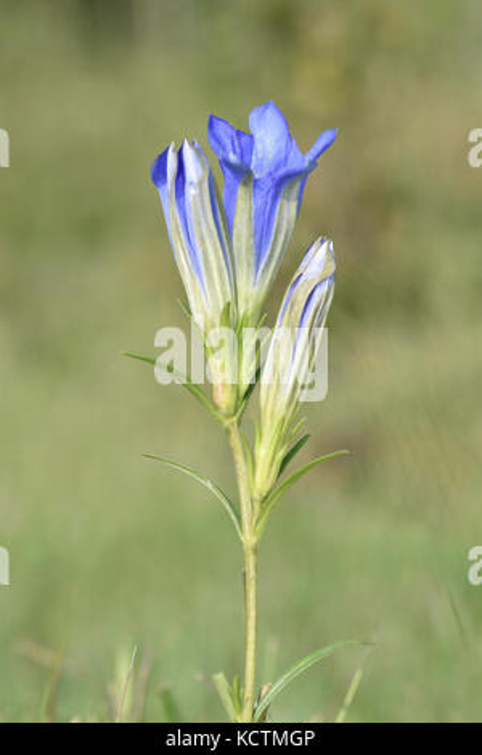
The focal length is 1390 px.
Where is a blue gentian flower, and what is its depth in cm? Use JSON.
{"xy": [293, 360], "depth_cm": 23.2}
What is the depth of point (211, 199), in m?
0.226
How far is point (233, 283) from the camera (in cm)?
23.2
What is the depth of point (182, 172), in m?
0.226
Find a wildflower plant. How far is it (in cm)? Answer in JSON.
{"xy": [236, 304], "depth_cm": 23.2}
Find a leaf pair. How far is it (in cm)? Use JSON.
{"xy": [275, 688], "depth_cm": 22.8}
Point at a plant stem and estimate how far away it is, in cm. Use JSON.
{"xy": [249, 566], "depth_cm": 22.4}
